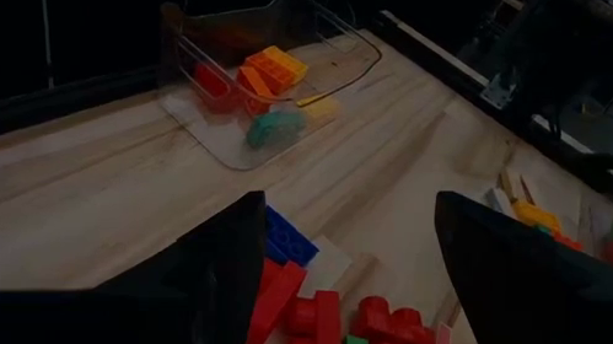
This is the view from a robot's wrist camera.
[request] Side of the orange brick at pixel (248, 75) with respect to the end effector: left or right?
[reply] Left
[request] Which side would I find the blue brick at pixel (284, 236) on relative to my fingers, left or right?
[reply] Left
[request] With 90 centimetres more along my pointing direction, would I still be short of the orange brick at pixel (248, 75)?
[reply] No
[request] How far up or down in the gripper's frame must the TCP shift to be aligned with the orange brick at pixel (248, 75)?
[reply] 3.7 centimetres down
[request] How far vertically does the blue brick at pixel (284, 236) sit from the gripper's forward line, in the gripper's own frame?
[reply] 14.6 centimetres down
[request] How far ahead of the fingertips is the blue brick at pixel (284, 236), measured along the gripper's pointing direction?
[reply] Around 21.2 centimetres
